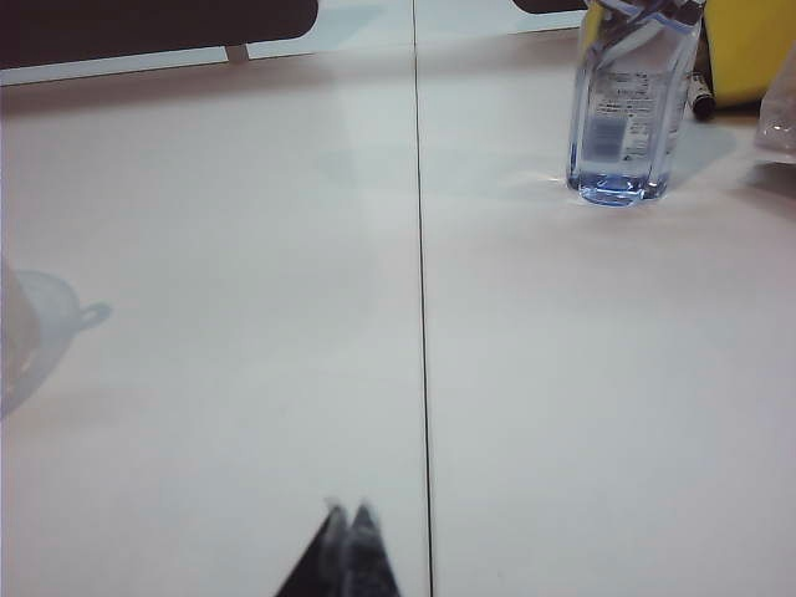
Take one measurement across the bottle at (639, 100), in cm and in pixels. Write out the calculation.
Real size ≈ 6.0 cm
Edges: (574, 94), (684, 105)
Size in pixels = √((684 - 574)² + (105 - 94)²) = 111 px
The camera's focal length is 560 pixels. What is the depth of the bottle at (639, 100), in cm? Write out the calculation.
Depth = focal length · real size / size in pixels = 560 · 6.0 / 111 = 30.3 cm
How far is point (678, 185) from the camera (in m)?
0.36
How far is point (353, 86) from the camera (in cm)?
55.2
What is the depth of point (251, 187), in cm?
41.6
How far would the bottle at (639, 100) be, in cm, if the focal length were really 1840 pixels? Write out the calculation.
Depth = focal length · real size / size in pixels = 1840 · 6.0 / 111 = 99.5 cm
